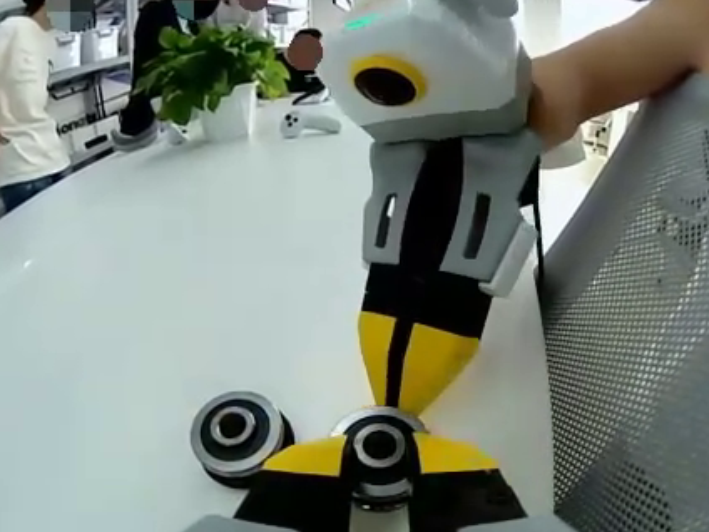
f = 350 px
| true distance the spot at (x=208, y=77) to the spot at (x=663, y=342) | 0.840 m |
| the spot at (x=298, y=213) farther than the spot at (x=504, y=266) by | 0.234 m |
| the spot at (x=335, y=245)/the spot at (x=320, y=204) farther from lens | the spot at (x=320, y=204) |
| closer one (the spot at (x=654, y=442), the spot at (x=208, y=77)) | the spot at (x=654, y=442) |
